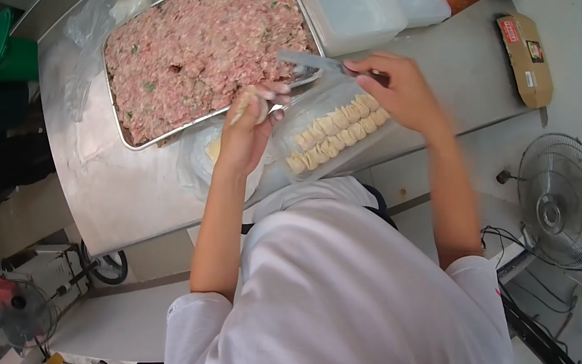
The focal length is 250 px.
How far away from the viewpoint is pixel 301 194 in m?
0.499

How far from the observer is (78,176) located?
1.783 feet

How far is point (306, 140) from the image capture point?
54.3 centimetres

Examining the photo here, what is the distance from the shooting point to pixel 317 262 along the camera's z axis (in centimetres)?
30.9

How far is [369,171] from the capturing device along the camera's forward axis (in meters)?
1.449

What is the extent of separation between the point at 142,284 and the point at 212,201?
158.8cm

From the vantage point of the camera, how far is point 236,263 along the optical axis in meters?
0.401

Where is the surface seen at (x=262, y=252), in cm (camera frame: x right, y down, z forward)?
(-4.6, 11.2, 39.0)

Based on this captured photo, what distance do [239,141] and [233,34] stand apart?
259 mm

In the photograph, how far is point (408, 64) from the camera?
0.260m

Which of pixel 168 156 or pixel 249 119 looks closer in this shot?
pixel 249 119

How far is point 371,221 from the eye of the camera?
373 mm

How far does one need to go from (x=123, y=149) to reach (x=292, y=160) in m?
0.437

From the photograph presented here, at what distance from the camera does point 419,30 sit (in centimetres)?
51.2

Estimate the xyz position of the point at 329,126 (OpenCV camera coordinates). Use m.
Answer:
(0.084, -0.123, 0.544)

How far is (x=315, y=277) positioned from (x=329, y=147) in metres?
0.329

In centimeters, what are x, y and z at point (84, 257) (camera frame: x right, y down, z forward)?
(-162.9, 58.5, 142.6)

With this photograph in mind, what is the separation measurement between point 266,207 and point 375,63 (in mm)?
351

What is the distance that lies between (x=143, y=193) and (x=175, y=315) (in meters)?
0.374
